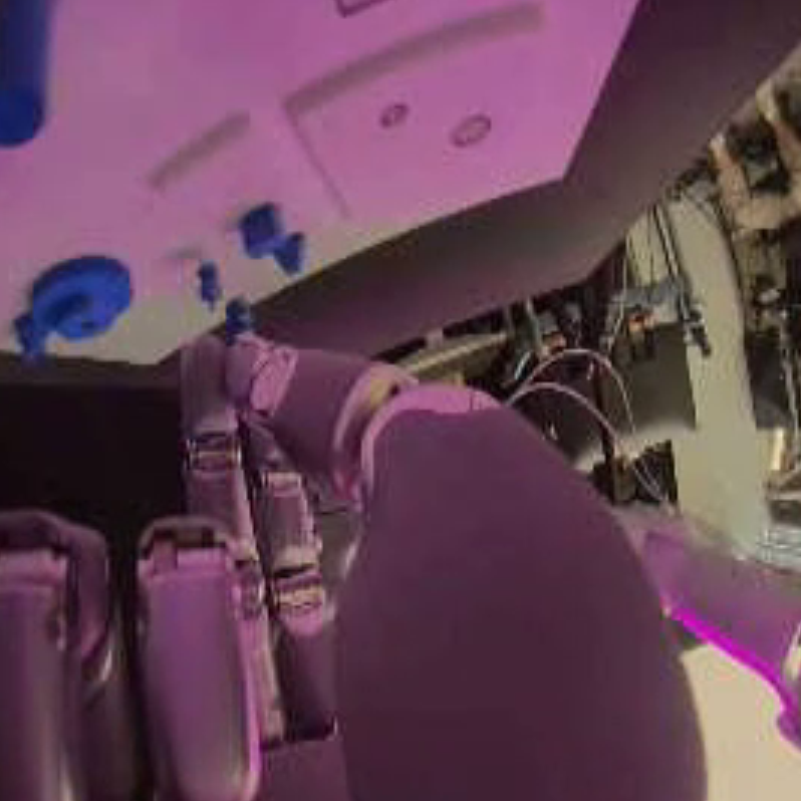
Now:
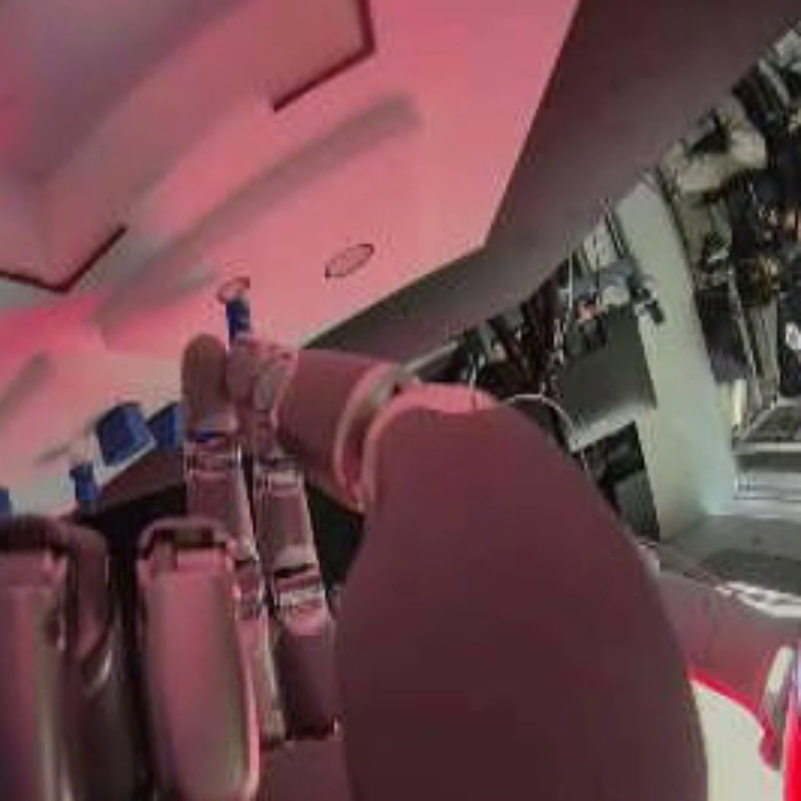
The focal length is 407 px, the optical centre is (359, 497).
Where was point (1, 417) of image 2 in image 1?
[175, 171]
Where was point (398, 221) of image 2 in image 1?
[507, 117]
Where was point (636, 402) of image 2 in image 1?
[677, 421]
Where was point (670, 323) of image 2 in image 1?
[716, 356]
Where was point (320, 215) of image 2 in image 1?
[463, 81]
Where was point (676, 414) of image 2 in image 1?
[714, 446]
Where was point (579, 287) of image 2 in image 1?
[631, 298]
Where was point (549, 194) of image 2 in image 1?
[619, 143]
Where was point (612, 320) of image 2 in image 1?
[660, 337]
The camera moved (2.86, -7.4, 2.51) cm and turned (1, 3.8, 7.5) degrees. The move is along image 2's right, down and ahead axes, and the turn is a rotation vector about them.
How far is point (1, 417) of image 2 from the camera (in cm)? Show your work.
Same point in image 1: (175, 171)
Lens distortion: too large to triangulate
Depth ≈ 11.3 cm
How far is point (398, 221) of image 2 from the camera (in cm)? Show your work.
Same point in image 1: (507, 117)
Lens distortion: too large to triangulate
Depth ≈ 15.1 cm
